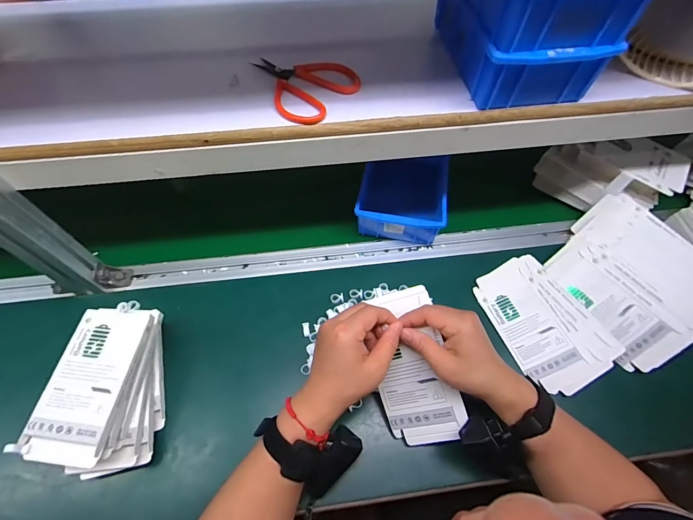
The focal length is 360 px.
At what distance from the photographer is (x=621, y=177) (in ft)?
1.760

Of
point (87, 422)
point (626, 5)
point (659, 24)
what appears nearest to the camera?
point (626, 5)

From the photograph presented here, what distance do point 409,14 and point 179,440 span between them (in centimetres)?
61.3

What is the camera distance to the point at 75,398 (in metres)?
0.367

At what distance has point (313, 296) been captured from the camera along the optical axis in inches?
20.12

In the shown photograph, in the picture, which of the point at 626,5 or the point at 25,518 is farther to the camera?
the point at 25,518

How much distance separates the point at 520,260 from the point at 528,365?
0.156 meters

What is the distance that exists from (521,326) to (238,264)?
42.0cm

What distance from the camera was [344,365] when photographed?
0.342 metres

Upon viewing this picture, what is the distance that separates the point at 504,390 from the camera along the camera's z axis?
352 millimetres

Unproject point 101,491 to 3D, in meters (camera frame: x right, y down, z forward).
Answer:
(-0.270, 0.255, 0.395)

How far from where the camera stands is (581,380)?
1.479 ft

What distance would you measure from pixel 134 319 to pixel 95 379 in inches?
2.81

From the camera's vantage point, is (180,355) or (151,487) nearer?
(151,487)

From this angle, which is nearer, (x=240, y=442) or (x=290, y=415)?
(x=290, y=415)

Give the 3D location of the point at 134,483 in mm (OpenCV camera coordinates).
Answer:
(-238, 250, 402)

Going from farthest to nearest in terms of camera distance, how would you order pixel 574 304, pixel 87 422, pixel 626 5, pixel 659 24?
pixel 574 304 → pixel 659 24 → pixel 87 422 → pixel 626 5

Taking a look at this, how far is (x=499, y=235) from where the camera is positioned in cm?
57.5

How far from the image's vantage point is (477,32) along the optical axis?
361mm

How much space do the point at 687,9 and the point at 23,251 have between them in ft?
2.501

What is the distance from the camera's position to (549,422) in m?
0.355

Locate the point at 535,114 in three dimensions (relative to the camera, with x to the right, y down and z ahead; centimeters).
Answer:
(20.7, -15.9, 39.3)

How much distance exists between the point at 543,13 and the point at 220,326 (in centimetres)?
48.9
